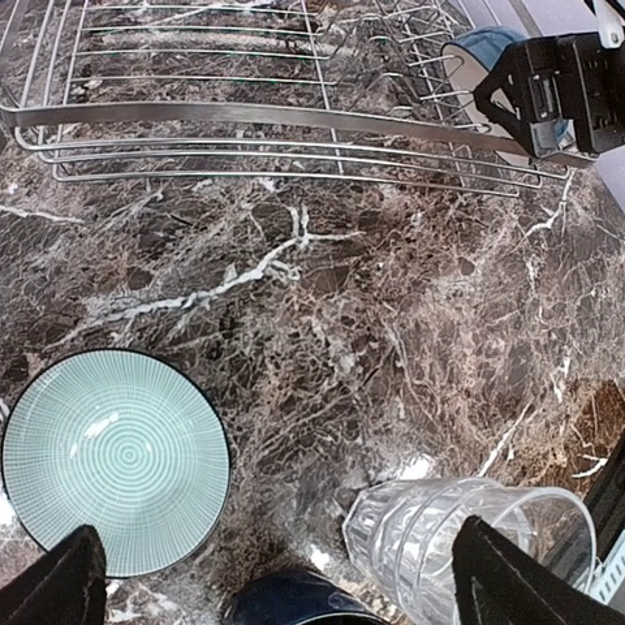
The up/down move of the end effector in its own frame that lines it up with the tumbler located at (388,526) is 9.6 cm down.
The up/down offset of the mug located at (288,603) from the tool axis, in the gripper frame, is 12.0 cm down.
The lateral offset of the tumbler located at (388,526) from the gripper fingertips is 5.8 cm right.
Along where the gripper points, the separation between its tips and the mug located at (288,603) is 5.3 cm.
